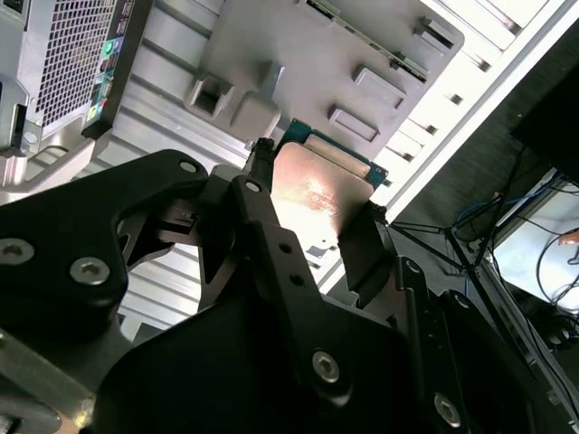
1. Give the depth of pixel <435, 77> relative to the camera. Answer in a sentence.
Looking through the camera, pixel <435, 77> is about 36.4 cm away.
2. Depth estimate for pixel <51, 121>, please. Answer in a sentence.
The camera sees pixel <51, 121> at a depth of 28.9 cm.
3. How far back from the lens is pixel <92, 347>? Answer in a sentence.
The depth of pixel <92, 347> is 6.1 cm.
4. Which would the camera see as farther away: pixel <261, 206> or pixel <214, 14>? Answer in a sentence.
For pixel <261, 206> versus pixel <214, 14>, the deeper object is pixel <214, 14>.
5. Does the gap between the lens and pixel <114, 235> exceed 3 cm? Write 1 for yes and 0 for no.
1
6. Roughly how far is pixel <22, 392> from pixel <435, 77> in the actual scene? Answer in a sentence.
A string stretched from pixel <22, 392> to pixel <435, 77> would measure 40.1 cm.
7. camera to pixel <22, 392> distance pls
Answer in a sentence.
As far as I can tell, pixel <22, 392> is 5.8 cm from the camera.
